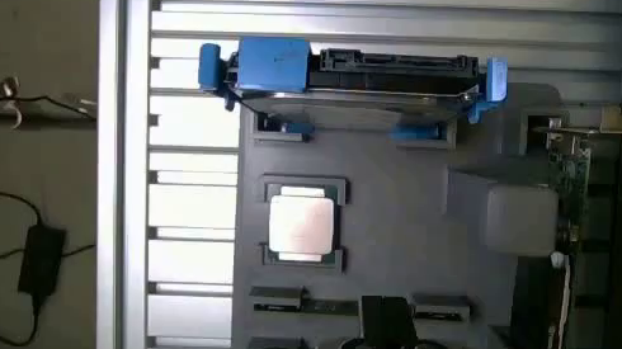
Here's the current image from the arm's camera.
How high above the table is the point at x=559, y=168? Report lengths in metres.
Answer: about 0.065 m
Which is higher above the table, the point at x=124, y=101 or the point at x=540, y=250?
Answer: the point at x=540, y=250
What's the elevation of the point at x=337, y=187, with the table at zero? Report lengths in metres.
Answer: about 0.019 m
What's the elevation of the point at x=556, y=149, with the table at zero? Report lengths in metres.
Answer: about 0.063 m
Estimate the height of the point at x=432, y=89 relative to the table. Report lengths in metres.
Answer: about 0.156 m
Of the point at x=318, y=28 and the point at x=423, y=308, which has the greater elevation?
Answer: the point at x=423, y=308
